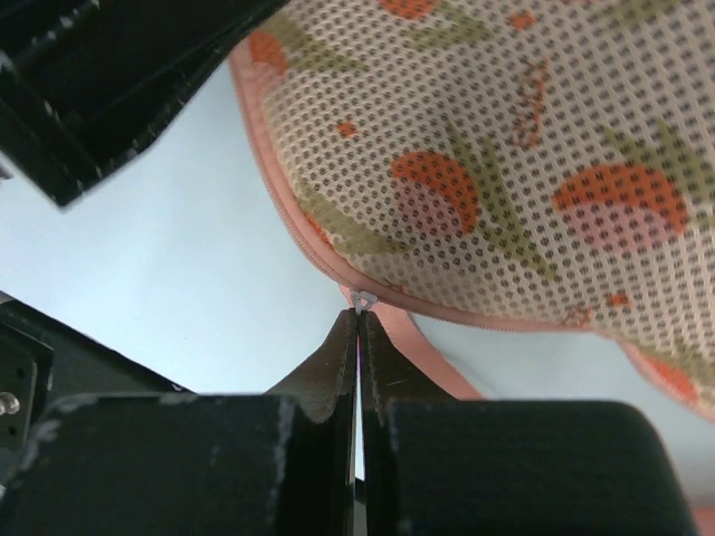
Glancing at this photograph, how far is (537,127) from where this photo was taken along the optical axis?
0.407 feet

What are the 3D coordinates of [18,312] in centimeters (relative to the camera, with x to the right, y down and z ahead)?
(-19.2, 2.3, 24.1)

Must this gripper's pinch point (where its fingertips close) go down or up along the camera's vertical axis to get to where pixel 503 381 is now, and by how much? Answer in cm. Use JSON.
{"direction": "down", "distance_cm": 2.8}

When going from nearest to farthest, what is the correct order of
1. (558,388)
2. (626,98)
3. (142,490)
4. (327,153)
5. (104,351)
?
(142,490), (626,98), (327,153), (558,388), (104,351)

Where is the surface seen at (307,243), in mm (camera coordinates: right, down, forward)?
(-18, -9, 144)

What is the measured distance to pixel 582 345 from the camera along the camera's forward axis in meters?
0.167

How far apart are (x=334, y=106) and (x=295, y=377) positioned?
0.288 feet

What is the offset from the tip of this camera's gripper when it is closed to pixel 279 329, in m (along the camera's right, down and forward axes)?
(-0.036, 0.010, 0.050)

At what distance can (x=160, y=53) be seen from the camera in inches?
3.71

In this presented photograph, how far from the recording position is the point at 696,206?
117 mm

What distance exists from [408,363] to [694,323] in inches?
3.59

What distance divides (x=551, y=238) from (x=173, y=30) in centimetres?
11.2

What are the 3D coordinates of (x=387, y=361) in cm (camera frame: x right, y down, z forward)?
(0.5, 2.0, 9.8)

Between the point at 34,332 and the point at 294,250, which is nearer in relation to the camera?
the point at 294,250

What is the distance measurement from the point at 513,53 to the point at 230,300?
152 millimetres

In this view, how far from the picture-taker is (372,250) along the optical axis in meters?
0.142

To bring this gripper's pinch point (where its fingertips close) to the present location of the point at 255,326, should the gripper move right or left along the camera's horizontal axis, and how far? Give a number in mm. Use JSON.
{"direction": "left", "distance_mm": 49}

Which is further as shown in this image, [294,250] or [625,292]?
[294,250]

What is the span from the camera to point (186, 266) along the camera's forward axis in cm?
20.7

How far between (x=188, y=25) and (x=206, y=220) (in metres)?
0.111

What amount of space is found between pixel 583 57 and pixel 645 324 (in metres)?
0.079

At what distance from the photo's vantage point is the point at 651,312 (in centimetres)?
12.9

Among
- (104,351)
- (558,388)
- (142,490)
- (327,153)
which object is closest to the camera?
(142,490)

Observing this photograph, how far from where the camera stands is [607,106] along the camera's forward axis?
0.392 ft

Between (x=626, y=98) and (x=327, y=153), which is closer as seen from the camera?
(x=626, y=98)

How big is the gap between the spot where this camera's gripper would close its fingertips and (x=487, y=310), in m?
0.043

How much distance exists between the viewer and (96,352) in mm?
231
